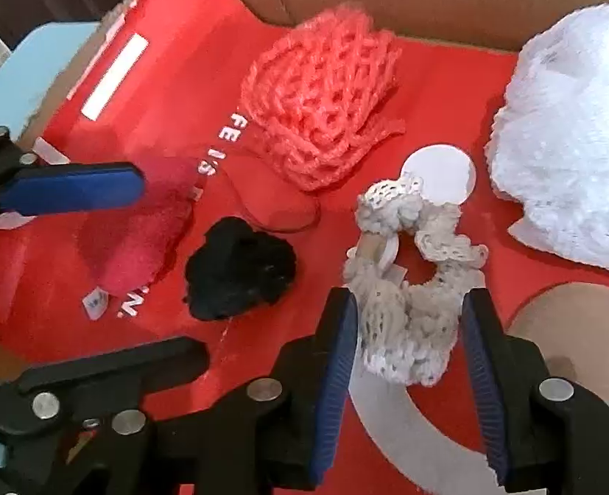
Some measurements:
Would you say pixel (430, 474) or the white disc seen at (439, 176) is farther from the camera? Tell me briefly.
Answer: The white disc seen at (439, 176), I'd say.
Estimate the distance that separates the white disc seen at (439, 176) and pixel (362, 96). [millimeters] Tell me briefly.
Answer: Roughly 46 mm.
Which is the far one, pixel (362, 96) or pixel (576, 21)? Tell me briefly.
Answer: I think pixel (362, 96).
